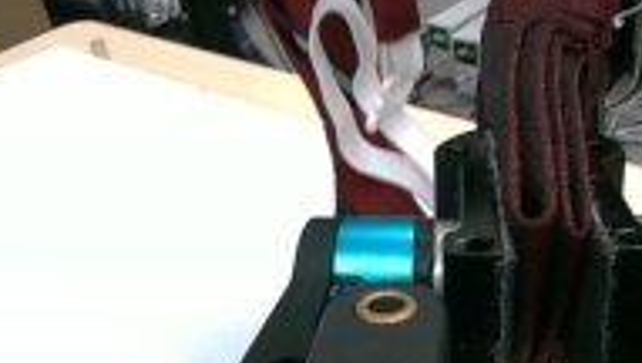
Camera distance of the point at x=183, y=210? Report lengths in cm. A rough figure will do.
about 41 cm
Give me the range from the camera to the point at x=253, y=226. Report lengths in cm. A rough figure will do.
about 38 cm
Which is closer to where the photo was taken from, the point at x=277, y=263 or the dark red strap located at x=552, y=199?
the dark red strap located at x=552, y=199
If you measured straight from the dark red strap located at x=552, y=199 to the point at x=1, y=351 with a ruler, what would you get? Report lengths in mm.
about 314 mm
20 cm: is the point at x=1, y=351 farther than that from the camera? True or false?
true
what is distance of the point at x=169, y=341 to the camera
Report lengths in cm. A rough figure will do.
about 33 cm
